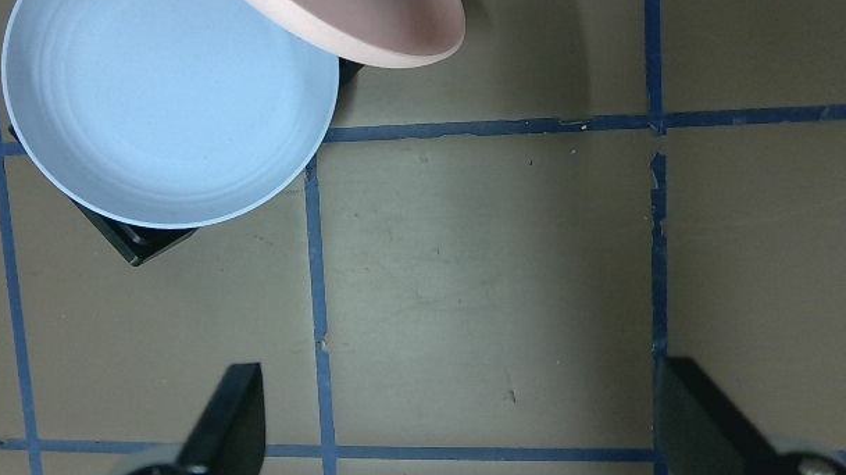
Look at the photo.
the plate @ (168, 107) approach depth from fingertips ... 29.0 centimetres
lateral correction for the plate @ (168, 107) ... Left
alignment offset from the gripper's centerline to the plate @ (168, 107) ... Left 17.8 centimetres, then up 5.1 centimetres
